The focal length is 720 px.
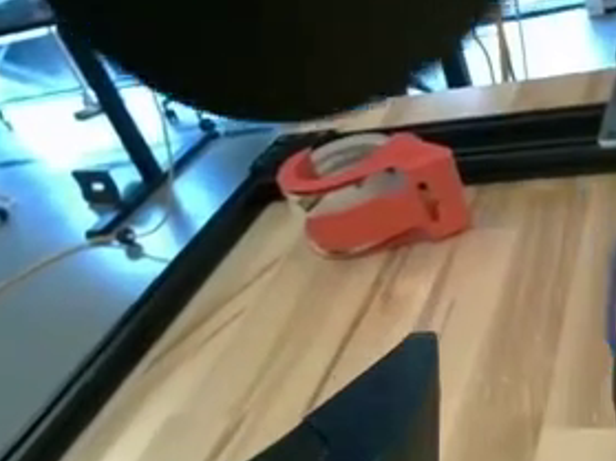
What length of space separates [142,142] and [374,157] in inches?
105.66

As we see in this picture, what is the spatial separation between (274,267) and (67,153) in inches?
139.97

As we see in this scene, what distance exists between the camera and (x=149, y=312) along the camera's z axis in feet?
1.677

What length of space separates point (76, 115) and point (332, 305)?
3915mm

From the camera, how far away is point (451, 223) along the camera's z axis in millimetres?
466

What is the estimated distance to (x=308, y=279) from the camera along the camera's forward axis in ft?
1.629

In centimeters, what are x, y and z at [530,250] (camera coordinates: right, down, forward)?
(13.8, 1.2, 42.8)

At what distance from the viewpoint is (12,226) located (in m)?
3.296

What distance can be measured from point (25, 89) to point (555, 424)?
4.372m

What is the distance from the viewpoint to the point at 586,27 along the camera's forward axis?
2860mm

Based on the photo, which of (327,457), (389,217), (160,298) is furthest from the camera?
(160,298)

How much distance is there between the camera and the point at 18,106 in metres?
4.390

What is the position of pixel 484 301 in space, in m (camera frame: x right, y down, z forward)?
(0.103, 0.041, 0.404)

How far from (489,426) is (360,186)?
0.198m

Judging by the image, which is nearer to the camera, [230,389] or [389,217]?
[230,389]

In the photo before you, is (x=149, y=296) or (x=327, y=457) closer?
(x=327, y=457)

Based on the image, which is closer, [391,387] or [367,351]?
[391,387]

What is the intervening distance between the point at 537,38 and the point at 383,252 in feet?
9.109

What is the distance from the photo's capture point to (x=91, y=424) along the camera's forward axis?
1.479 ft

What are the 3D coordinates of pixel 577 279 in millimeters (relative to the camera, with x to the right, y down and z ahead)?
(154, 28, 389)

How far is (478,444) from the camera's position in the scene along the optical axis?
32.3cm

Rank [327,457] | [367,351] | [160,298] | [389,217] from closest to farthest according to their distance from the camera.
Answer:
1. [327,457]
2. [367,351]
3. [389,217]
4. [160,298]

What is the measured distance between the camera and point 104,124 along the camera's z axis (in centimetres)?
400.8
